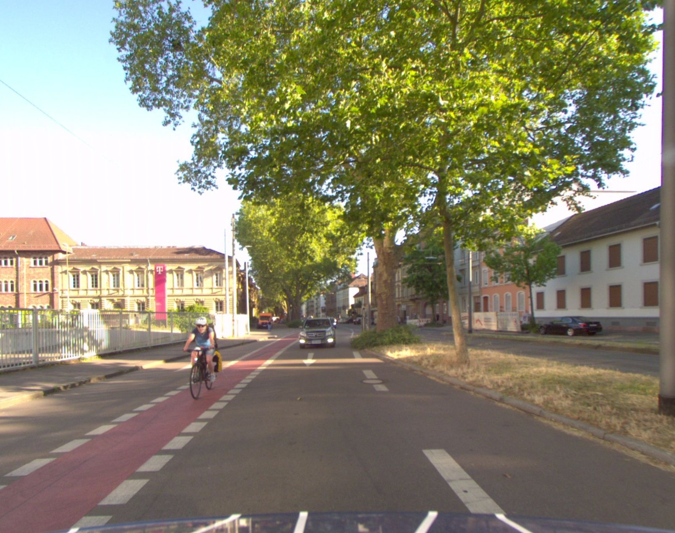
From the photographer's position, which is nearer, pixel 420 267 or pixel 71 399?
pixel 71 399

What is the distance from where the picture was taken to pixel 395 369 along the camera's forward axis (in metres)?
11.5

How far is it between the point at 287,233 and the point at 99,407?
1552 cm

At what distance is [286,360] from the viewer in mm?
14930

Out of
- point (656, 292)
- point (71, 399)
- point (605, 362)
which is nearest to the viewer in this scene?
point (71, 399)

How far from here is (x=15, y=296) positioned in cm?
4895

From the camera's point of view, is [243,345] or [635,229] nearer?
[243,345]

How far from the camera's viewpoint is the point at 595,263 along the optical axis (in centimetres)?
3507

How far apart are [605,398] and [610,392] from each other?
1.93 ft

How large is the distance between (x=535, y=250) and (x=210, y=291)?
40.1m

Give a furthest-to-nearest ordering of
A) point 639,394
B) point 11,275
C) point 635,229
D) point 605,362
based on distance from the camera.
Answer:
1. point 11,275
2. point 635,229
3. point 605,362
4. point 639,394

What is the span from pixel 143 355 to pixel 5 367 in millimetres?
5441

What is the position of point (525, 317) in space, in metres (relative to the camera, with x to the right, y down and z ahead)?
(19.83, 5.65, 42.38)

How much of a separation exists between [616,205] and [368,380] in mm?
39527

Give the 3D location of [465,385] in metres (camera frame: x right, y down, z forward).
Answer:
(2.71, 2.57, 8.16)

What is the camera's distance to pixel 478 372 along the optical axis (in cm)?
920

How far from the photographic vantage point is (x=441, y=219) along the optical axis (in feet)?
32.9

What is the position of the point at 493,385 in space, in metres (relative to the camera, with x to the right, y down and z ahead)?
(3.11, 2.42, 7.72)

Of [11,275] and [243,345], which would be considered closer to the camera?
[243,345]

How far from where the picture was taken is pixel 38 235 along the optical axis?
52671mm

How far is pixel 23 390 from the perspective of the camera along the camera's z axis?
839cm

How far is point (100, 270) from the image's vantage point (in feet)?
169

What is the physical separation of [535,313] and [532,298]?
7.24m
